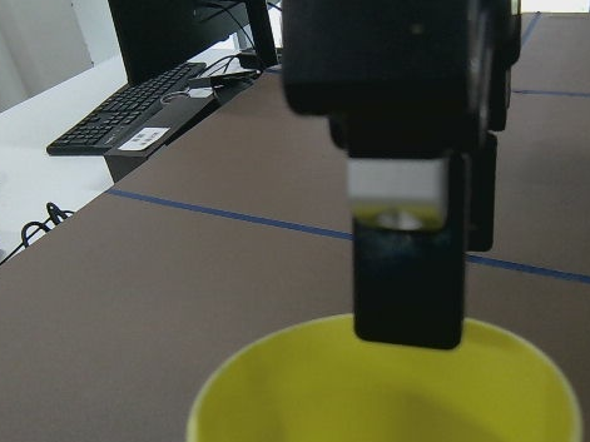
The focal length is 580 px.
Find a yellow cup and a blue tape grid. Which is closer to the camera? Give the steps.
Yellow cup: at (323, 423), depth ≈ 13.0 cm
Blue tape grid: at (540, 271), depth ≈ 52.2 cm
Depths: 13.0 < 52.2
Answer: yellow cup
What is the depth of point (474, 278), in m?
0.523
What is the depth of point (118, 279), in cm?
57.9
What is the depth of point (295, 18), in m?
0.103
